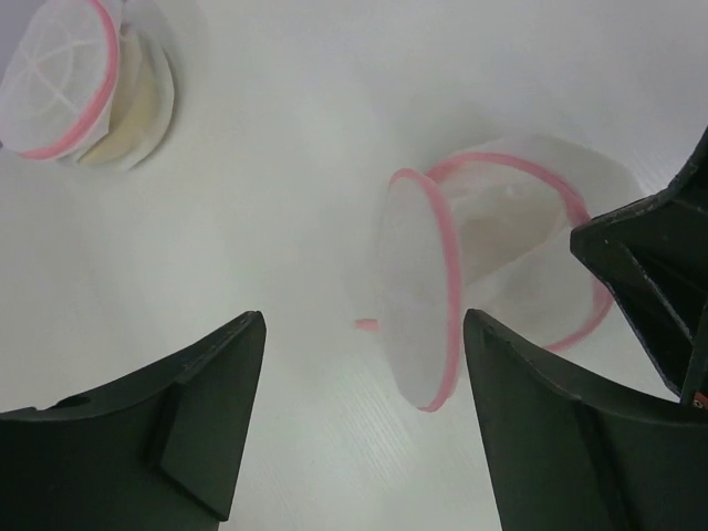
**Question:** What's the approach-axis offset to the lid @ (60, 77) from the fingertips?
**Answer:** 11.1 inches

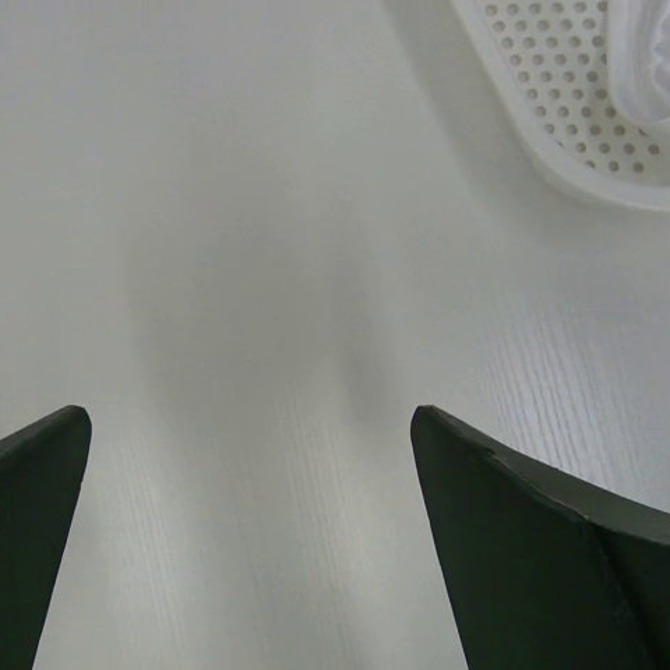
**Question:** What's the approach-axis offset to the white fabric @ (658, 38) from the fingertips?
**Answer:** 8.9 inches

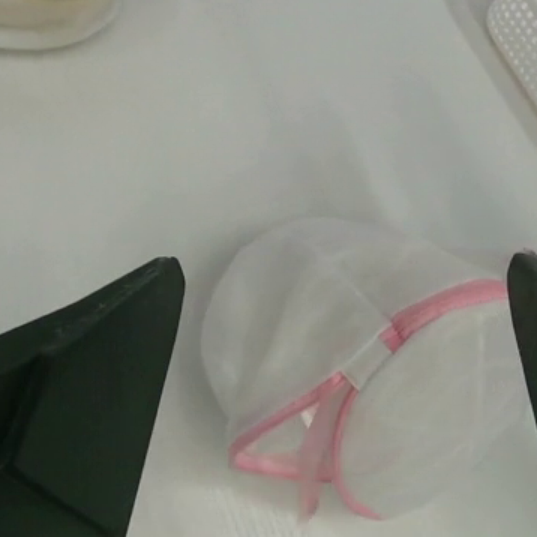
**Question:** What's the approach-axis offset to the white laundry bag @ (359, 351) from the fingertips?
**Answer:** 1.6 inches

